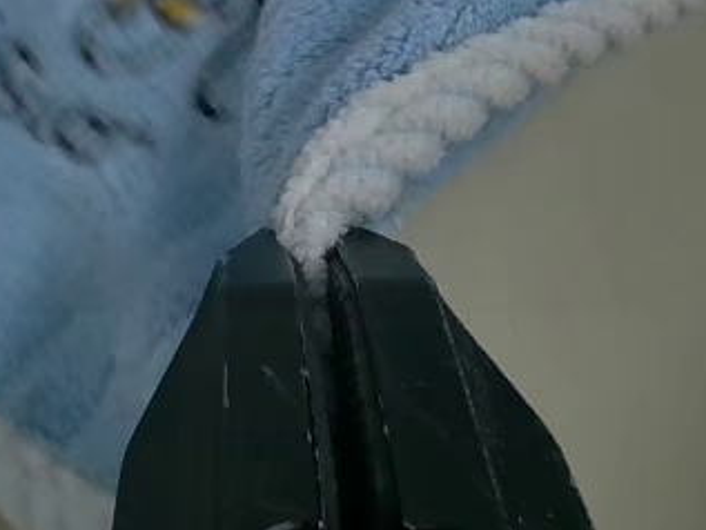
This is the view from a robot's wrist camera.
What is the Euclidean distance between the spot at (297, 201) and the spot at (27, 315) in centimetres? Answer in JSON. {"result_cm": 5.5}
Locate the hem and estimate the distance from the camera (centimetres). Answer in JSON. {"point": [401, 143], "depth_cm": 9.6}
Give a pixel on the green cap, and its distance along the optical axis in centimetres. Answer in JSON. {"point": null, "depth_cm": null}
